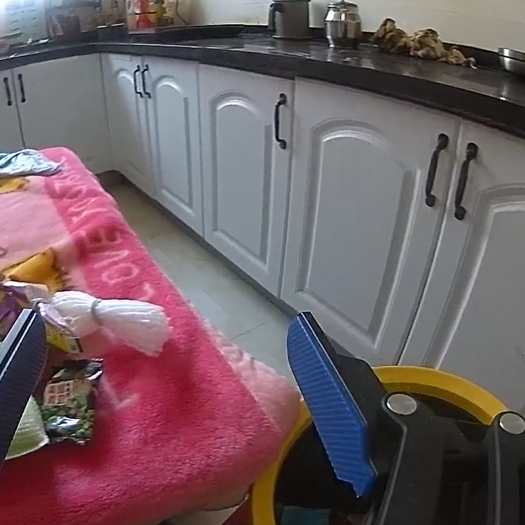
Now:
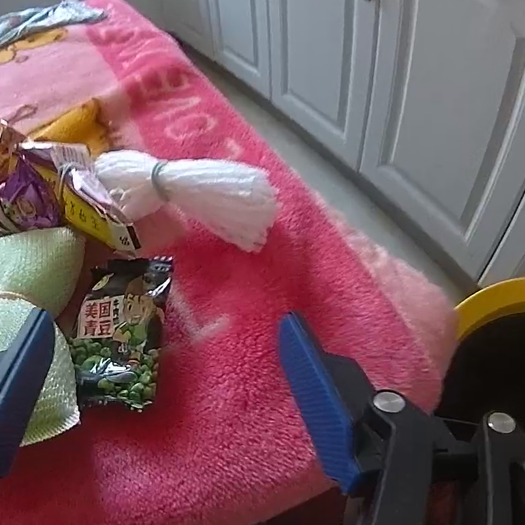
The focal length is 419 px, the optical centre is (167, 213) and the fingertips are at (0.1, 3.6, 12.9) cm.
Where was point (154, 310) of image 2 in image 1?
[91, 388]
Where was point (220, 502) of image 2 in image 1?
[132, 496]
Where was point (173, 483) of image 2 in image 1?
[103, 485]
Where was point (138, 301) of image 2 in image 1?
[81, 383]
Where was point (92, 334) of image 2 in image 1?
[53, 403]
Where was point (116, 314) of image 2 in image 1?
[68, 391]
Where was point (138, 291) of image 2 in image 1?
[81, 377]
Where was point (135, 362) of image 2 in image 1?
[79, 418]
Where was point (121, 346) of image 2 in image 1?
[71, 410]
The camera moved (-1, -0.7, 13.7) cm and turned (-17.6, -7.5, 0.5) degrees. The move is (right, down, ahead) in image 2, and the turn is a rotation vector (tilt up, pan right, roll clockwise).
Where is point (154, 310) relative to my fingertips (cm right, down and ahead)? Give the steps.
Same point in image 1: (91, 388)
Lens distortion: too large to triangulate
Estimated depth ≈ 18.8 cm
Right of the camera = (x − centre x) × depth ÷ focal length = (154 − 167) × 18.8 ÷ 419 = -0.6 cm
Down from the camera = (y − centre y) × depth ÷ focal length = (310 − 213) × 18.8 ÷ 419 = 4.4 cm
Offset = (right, down, depth) − fingertips = (-0.6, 4.4, 18.8) − (0.1, 3.6, 12.9) = (-0.7, 0.8, 5.9) cm
If I closed now, would that point be between the fingertips? no
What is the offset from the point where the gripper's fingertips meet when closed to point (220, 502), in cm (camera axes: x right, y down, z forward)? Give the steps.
Same point in image 1: (132, 496)
Lens distortion: too large to triangulate
Estimated depth ≈ 13.8 cm
Right of the camera ≈ 2.2 cm
Down from the camera ≈ 11.6 cm
Offset = (right, down, depth) − fingertips = (2.2, 11.6, 13.8) − (0.1, 3.6, 12.9) = (2.1, 8.0, 0.9) cm
If I closed now, would that point be between the fingertips? no
